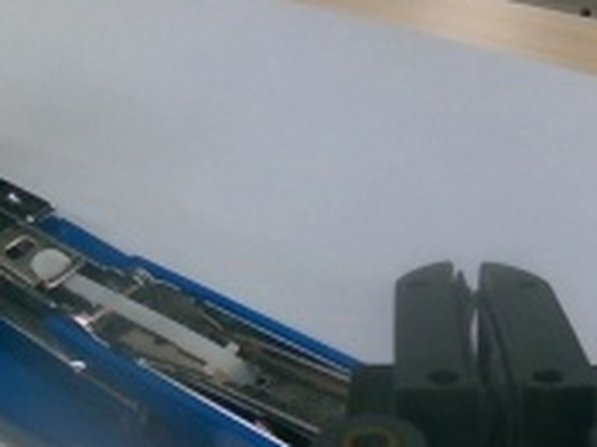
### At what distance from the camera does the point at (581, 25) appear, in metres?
0.371

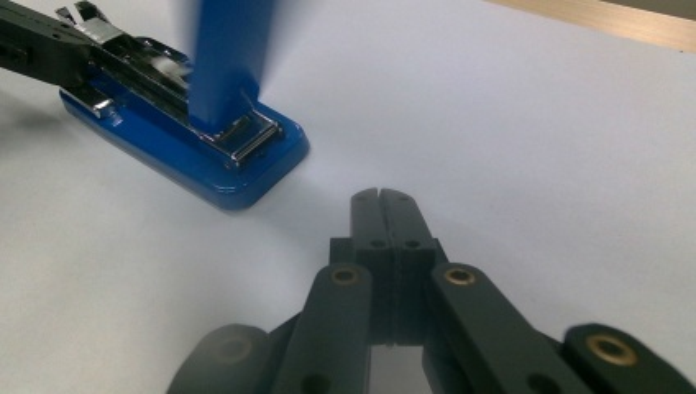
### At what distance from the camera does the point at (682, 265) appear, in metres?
0.123

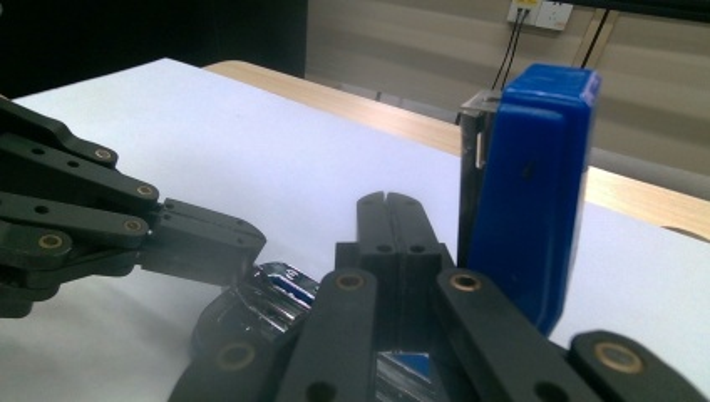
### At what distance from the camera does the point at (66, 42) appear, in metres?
0.633

